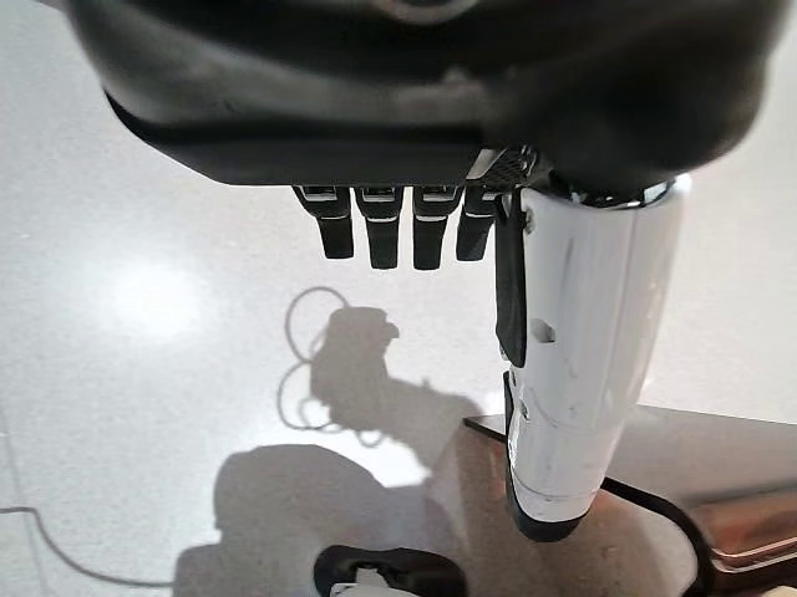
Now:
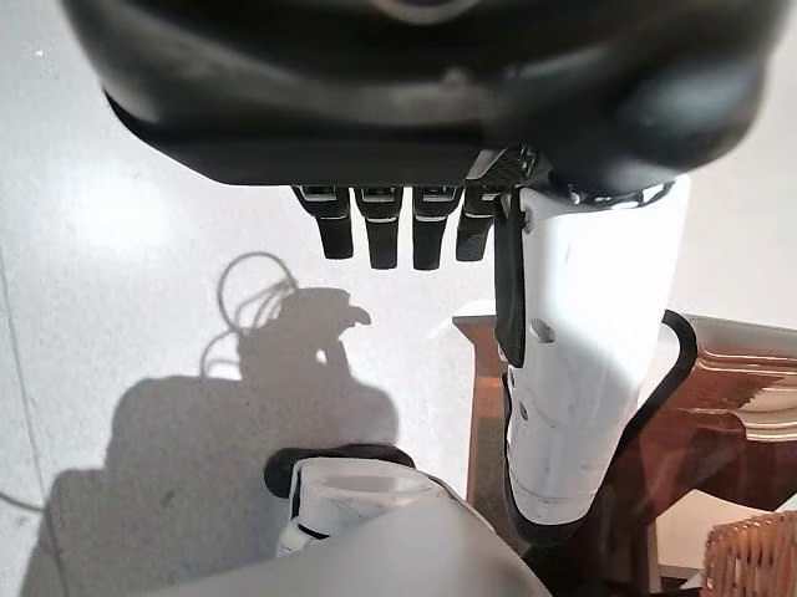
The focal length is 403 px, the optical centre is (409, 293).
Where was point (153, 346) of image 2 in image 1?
[158, 514]
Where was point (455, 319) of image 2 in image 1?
[467, 421]
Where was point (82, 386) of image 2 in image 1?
[94, 569]
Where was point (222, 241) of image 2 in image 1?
[215, 387]
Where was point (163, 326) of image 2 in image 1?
[166, 490]
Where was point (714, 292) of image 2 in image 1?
[756, 330]
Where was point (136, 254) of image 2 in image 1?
[133, 418]
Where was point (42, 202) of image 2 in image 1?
[41, 383]
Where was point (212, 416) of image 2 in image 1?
[224, 580]
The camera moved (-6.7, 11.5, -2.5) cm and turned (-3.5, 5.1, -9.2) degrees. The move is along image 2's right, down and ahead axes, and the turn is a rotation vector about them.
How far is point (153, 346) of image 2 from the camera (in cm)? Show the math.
Same point in image 1: (158, 514)
Lens distortion: small
With the camera's turn undone = (158, 514) rotated by (3.5, -5.1, 9.2) degrees = (81, 449)
Shift in y = 449 - 346 = 103 px
Pixels from centre = 449 - 293 = 156 px
Depth = (focal length × move down - pixels from centre × move ahead) / shift = (403 × 11.5 - 156 × (-2.5)) / 103 = (4634.5 - (-390)) / 103 = 5024.5 / 103 = 48.8 cm
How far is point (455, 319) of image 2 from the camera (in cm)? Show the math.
Same point in image 1: (467, 421)
Lens distortion: small
With the camera's turn undone = (467, 421) rotated by (3.5, -5.1, 9.2) degrees = (412, 398)
Shift in y = 398 - 319 = 79 px
Pixels from centre = 398 - 293 = 105 px
Depth = (focal length × move down - pixels from centre × move ahead) / shift = (403 × 11.5 - 105 × (-2.5)) / 79 = (4634.5 - (-262.5)) / 79 = 4897 / 79 = 62.0 cm
